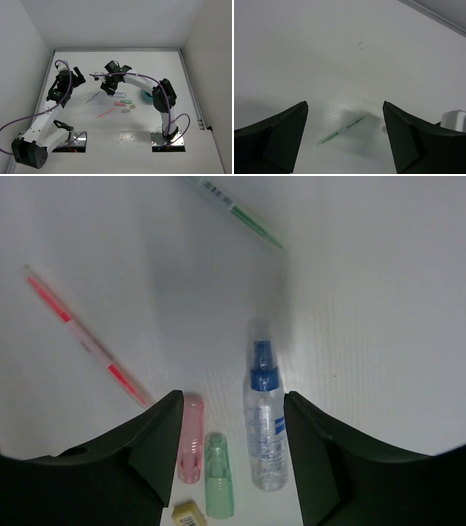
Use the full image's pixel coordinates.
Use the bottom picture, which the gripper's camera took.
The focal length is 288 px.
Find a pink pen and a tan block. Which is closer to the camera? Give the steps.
Pink pen: pixel (88, 347), depth: about 24.1 cm
Tan block: pixel (190, 515), depth: about 27.3 cm
Comparison: 24.1 < 27.3
Closer to the camera: pink pen
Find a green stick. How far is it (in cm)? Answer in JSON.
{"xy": [251, 223], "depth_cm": 21.0}
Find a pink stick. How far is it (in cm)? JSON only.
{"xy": [191, 439], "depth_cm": 25.1}
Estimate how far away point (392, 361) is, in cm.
23.6
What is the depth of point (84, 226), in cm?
21.6
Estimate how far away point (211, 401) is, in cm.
25.2
